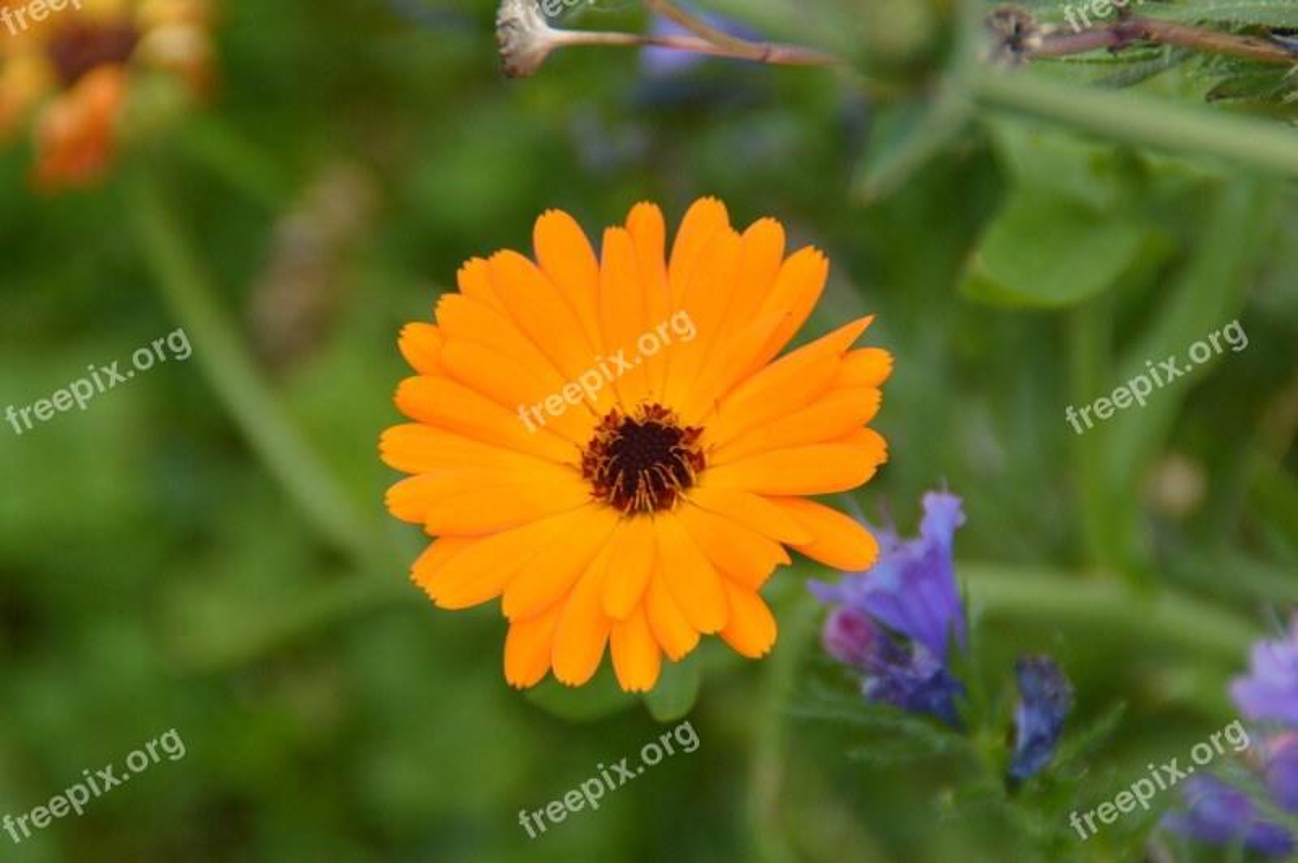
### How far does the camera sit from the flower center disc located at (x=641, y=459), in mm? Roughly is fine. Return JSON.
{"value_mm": 253}

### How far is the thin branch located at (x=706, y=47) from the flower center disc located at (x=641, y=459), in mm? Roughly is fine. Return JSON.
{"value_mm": 45}

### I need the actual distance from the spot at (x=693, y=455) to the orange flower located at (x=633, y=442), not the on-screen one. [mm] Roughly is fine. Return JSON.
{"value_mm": 7}

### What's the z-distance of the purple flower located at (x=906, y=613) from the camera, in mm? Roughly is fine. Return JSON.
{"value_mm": 250}

